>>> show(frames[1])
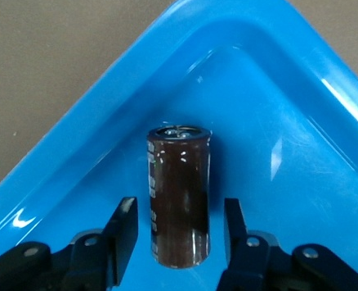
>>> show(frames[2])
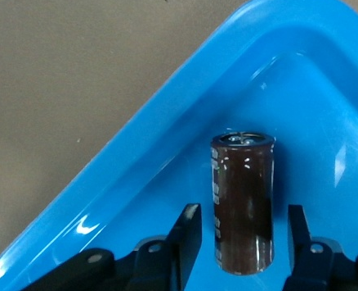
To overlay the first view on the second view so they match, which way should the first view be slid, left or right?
right
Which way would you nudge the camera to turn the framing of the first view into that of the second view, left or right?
left
